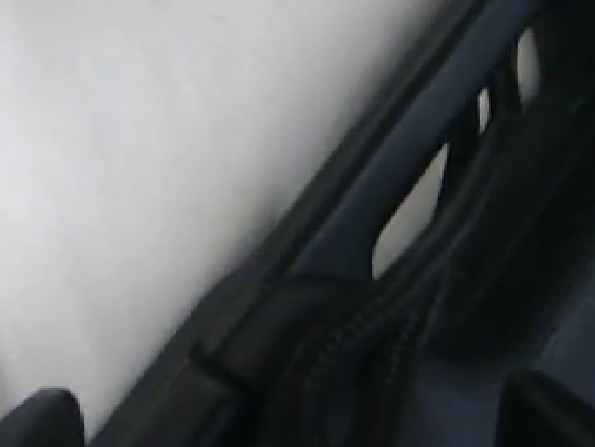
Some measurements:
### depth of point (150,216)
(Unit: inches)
~7.5 in

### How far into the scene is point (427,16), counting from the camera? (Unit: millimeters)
~222 mm

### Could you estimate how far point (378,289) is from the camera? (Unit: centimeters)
~15.9 cm

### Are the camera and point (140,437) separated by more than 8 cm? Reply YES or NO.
YES

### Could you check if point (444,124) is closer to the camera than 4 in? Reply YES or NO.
NO

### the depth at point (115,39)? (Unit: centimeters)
~18.9 cm

